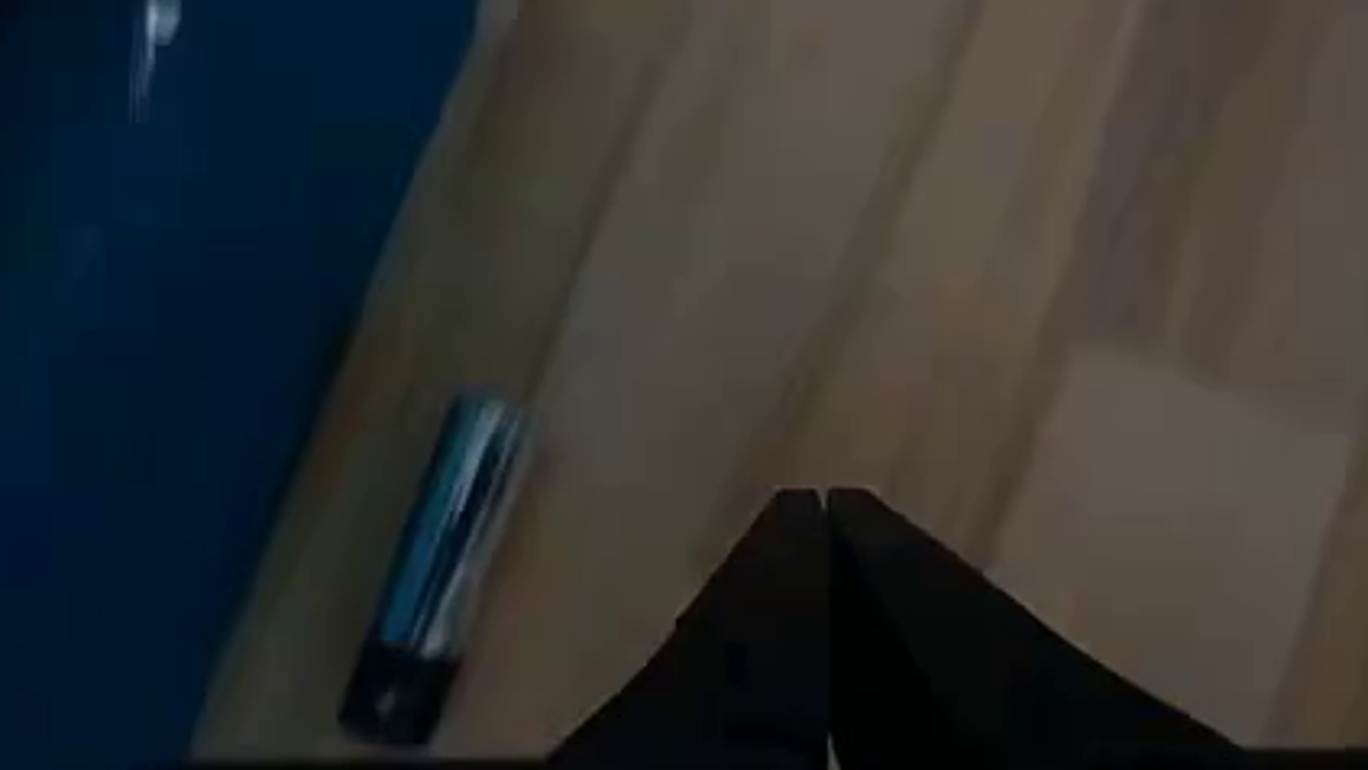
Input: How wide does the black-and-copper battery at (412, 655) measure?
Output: 0.013 m.
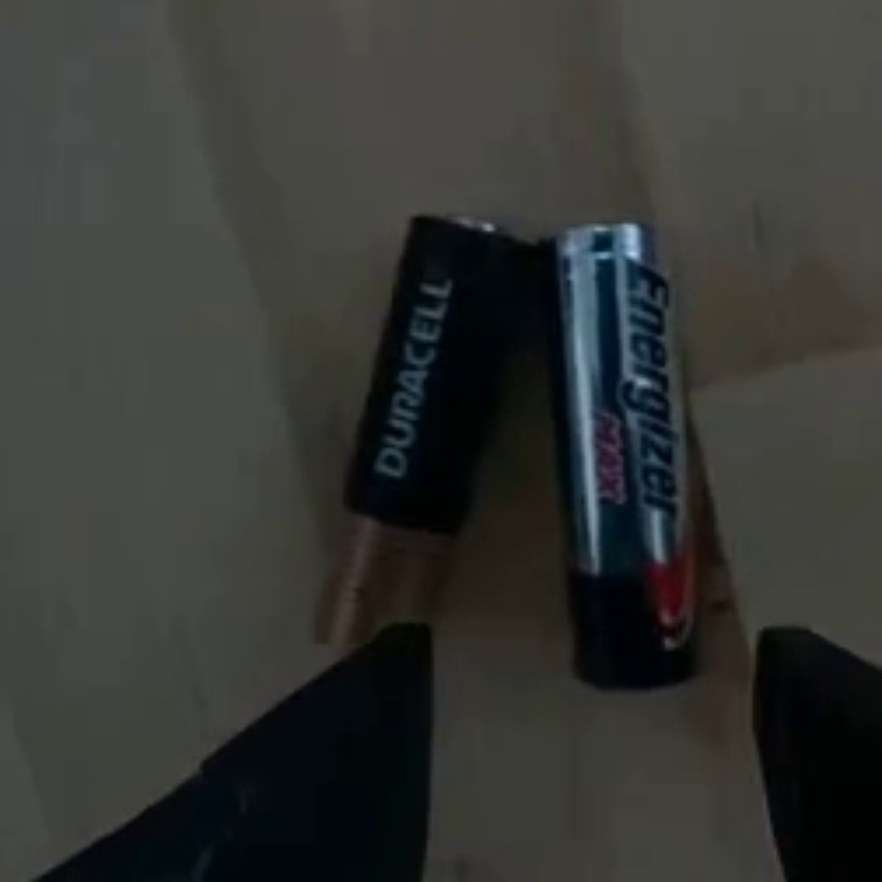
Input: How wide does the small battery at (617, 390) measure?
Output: 0.012 m.
